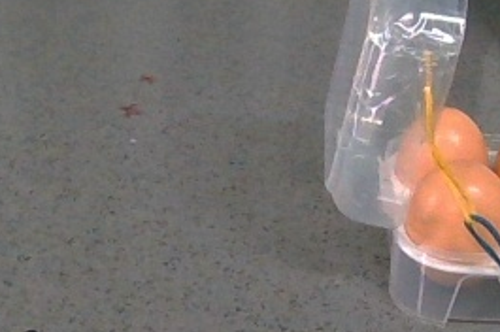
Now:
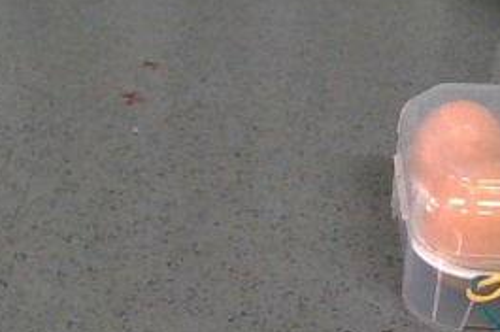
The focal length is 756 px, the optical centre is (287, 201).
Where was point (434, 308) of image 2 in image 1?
[419, 302]
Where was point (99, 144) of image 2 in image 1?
[98, 153]
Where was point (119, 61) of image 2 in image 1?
[117, 75]
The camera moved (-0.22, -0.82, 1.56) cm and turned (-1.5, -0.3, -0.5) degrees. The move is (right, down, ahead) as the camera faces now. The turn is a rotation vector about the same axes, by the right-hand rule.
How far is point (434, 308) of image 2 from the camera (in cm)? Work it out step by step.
Match in image 1: (419, 302)
Lens distortion: small
Without the rotation = (419, 302) rotated by (1.5, 0.3, 0.5) degrees = (422, 283)
Shift in y = 283 - 308 = -25 px
Pixels from centre = 283 - 201 = 82 px
Depth = (focal length * move down - pixels from centre * move ahead) / shift = (756 * (-0.82) - 82 * 1.56) / (-25) = (-619.92 - 127.92) / (-25) = -747.84 / (-25) = 29.9 cm
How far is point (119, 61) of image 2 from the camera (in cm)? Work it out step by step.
Match in image 1: (117, 75)
Lens distortion: small
Without the rotation = (117, 75) rotated by (1.5, 0.3, 0.5) degrees = (122, 53)
Shift in y = 53 - 61 = -8 px, too small to triangulate
Estimated depth: about 49.2 cm
